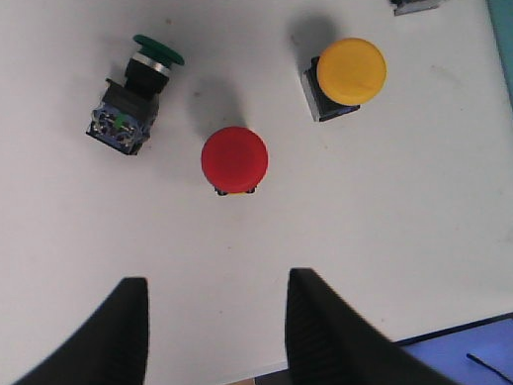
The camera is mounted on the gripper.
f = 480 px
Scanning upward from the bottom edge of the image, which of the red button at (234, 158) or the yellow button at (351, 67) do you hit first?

the red button

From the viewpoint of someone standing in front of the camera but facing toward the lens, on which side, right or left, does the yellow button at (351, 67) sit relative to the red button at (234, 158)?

left

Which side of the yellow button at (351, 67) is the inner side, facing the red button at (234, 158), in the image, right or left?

left

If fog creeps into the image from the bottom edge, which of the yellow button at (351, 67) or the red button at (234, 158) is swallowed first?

the red button

